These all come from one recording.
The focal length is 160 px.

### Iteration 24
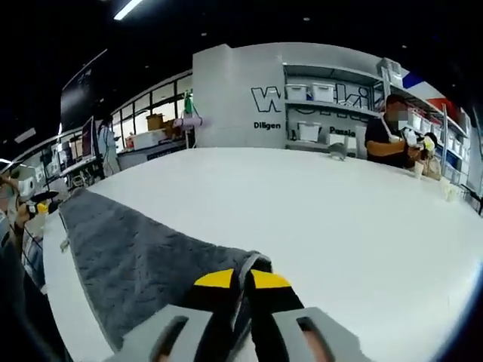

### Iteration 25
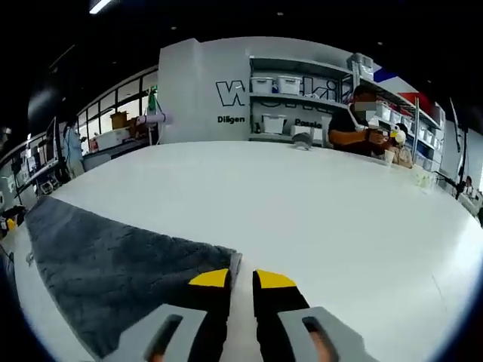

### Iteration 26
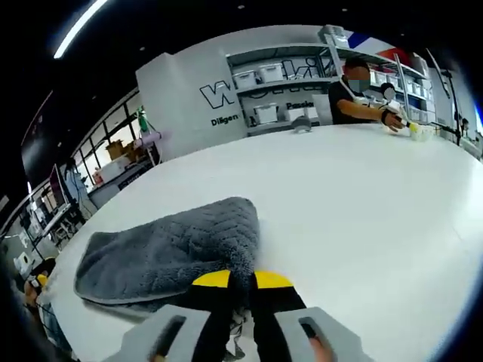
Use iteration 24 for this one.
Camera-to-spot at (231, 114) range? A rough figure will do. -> The camera is 100 inches from the spot at (231, 114).
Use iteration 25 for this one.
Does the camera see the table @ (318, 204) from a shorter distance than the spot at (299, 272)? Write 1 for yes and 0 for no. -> 0
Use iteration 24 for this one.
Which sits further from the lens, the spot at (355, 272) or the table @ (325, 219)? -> My answer is the table @ (325, 219).
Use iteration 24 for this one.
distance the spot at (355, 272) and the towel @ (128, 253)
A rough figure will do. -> I'd say 12 inches.
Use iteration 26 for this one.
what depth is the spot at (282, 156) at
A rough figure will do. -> The camera is 20 inches from the spot at (282, 156).
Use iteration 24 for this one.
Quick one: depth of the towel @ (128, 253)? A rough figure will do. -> That's 6 inches.
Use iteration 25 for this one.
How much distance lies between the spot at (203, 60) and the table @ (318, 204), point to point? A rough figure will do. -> Around 116 inches, point to point.
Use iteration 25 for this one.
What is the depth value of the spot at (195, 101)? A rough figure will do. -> It's about 90 inches away.
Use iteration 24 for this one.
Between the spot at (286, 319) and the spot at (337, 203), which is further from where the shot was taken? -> The spot at (337, 203) sits farther back.
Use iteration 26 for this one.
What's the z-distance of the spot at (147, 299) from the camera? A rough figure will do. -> About 5 inches.
